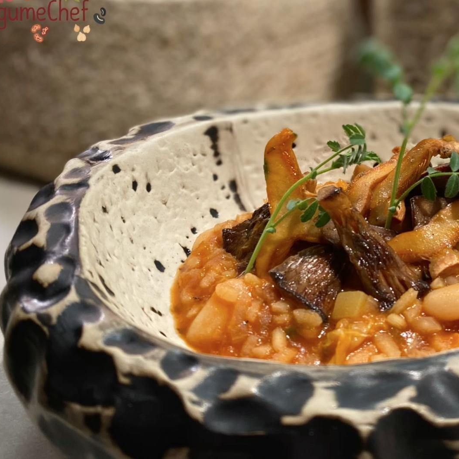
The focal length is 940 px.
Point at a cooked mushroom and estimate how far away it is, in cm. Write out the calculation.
Location: (276, 189)
Edges: (279, 262), (285, 129)
Size in pixels = sqrt((285 - 279)**2 + (262 - 129)**2) = 133 px
Actual size ~ 3.3 cm
Depth = focal length * actual size / size in pixels = 940 * 3.3 / 133 = 23.3 cm
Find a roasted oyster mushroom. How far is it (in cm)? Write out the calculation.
Location: (369, 250)
Edges: (321, 188), (401, 294)
Size in pixels = sqrt((401 - 321)**2 + (294 - 188)**2) = 133 px
Actual size ~ 3.1 cm
Depth = focal length * actual size / size in pixels = 940 * 3.1 / 133 = 21.9 cm
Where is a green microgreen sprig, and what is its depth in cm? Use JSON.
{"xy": [404, 92], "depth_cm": 24.2}
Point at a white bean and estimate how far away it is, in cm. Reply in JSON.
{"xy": [458, 300], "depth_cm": 21.3}
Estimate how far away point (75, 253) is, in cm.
20.3
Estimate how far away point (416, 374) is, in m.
0.179
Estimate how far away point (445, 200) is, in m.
0.236
